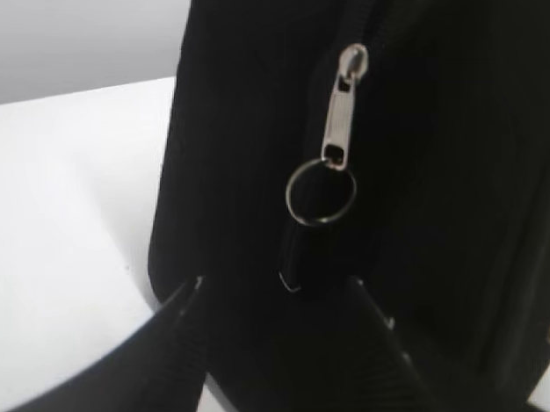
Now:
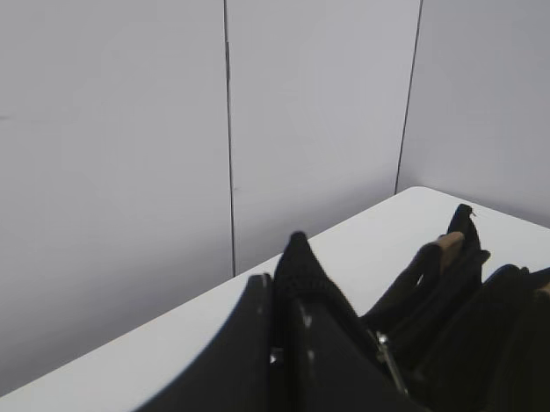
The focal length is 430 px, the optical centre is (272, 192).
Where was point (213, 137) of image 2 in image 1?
out of view
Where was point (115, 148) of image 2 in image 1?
out of view
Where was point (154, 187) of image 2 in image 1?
out of view
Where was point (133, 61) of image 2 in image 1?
out of view
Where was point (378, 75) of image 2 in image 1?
out of view
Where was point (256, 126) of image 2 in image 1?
out of view
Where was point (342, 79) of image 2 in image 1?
out of view
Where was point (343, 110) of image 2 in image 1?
out of view
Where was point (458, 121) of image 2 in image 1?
out of view
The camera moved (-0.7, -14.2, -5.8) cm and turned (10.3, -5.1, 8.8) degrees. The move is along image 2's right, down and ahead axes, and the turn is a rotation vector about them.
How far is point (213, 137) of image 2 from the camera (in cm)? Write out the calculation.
Same point in image 1: out of view, so can't triangulate
Estimated depth ≈ 55.2 cm
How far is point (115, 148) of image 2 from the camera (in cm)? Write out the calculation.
Same point in image 1: out of view, so can't triangulate
Estimated depth ≈ 46.6 cm
